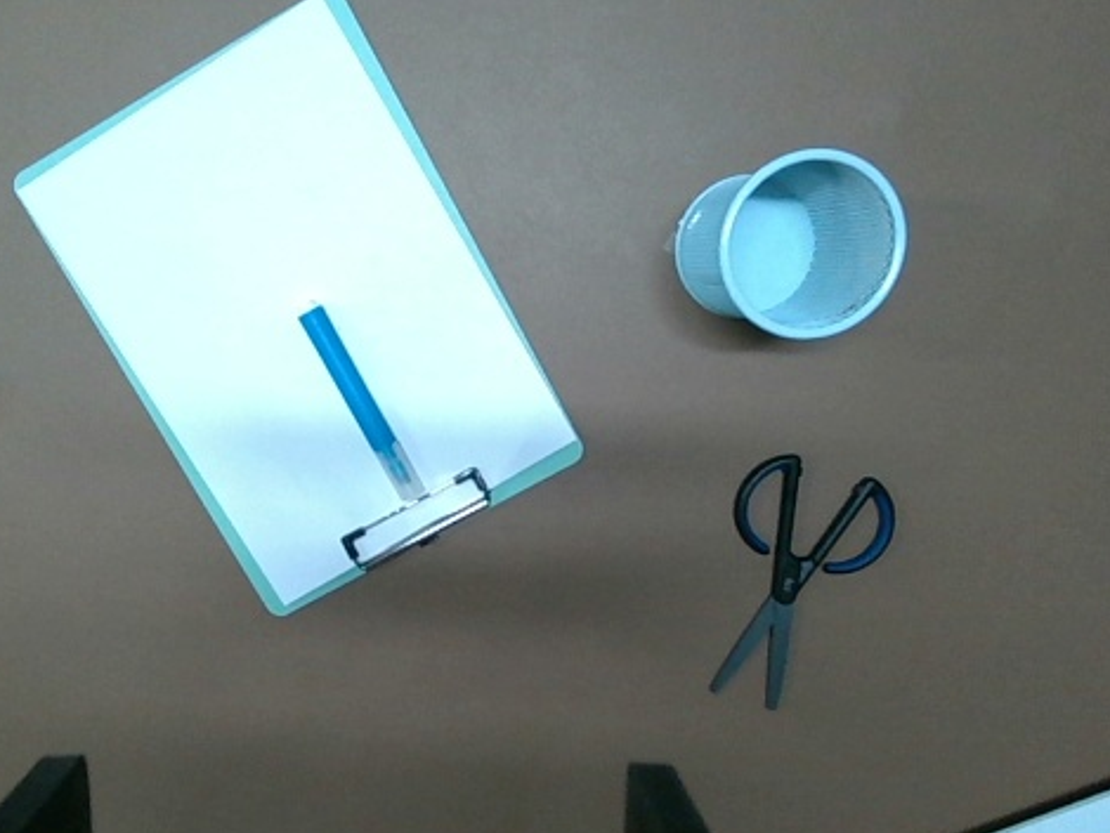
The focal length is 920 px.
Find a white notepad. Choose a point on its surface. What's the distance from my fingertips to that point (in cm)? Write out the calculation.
Where the fingertips would meet: pixel (365, 787), depth ~ 16.4 cm
White notepad: pixel (265, 189), depth ~ 53.3 cm
Forward = object depth - fingertip depth = 53.3 - 16.4 = 36.9 cm
Right of the fingertips ~ -8.3 cm
Down from the fingertips ~ -21.5 cm
Distance = sqrt(forward**2 + right**2 + down**2) = sqrt(36.9**2 + (-8.3)**2 + (-21.5)**2) = 43.5 cm
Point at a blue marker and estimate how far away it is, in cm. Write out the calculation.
Position in the image: (317, 326)
Edges: (309, 312), (416, 499)
Apparent size = sqrt((416 - 309)**2 + (499 - 312)**2) = 215 px
Actual size ~ 12.9 cm
Depth = focal length * actual size / apparent size = 920 * 12.9 / 215 = 55.2 cm
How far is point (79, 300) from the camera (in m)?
0.55
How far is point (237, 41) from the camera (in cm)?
51.9
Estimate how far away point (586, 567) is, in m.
0.57
